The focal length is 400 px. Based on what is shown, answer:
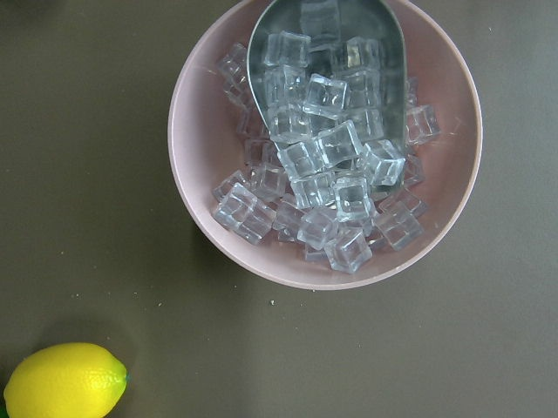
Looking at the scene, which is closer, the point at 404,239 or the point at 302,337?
the point at 404,239

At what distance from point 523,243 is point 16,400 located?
428 millimetres

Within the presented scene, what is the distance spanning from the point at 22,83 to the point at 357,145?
0.307m

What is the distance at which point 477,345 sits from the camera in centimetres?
35.1

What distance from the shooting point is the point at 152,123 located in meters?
0.358

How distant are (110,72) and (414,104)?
0.263 meters

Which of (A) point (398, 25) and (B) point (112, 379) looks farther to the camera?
(B) point (112, 379)

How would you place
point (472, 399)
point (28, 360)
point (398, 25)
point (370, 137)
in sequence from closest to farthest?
point (398, 25), point (370, 137), point (28, 360), point (472, 399)

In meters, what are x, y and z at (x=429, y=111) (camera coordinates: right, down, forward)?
(0.111, -0.071, 0.300)

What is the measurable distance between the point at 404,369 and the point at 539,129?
24.2cm

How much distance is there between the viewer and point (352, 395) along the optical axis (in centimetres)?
35.2

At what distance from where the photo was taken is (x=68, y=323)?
0.357m

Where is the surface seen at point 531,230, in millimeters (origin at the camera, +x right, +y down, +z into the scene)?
(219, 20, 352)

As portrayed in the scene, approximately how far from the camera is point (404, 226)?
0.911 feet

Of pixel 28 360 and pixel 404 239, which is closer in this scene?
pixel 404 239

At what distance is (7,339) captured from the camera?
35.7 cm

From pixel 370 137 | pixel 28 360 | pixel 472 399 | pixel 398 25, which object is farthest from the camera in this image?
pixel 472 399

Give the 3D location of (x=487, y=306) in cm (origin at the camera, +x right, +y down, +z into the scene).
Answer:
(18.1, 8.7, 35.1)

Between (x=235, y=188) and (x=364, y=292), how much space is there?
0.499 ft

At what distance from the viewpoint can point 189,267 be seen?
0.356 metres

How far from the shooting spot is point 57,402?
295mm

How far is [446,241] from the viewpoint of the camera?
1.158ft

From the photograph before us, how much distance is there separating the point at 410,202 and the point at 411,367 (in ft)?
0.523
